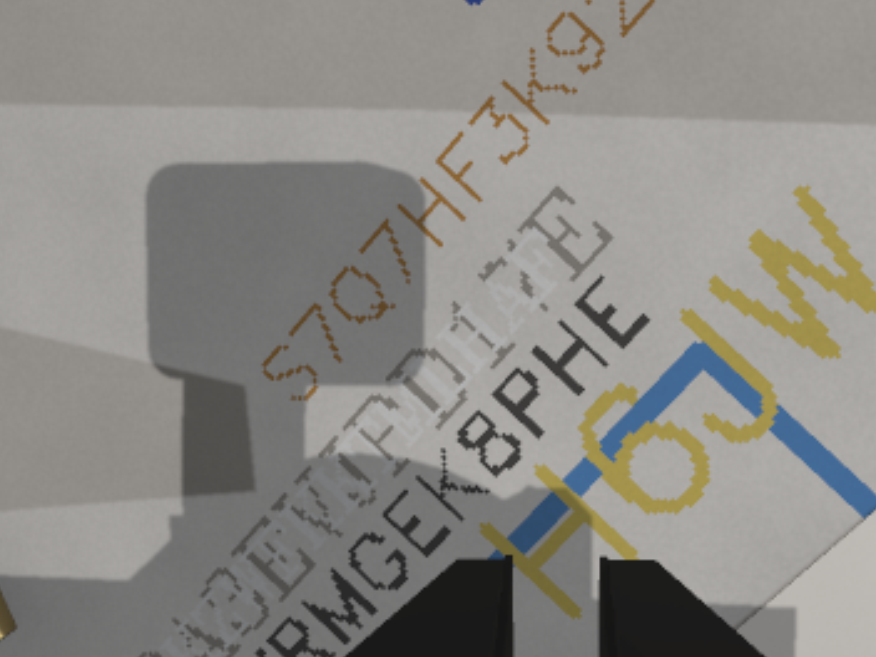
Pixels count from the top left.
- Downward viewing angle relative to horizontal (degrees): 72
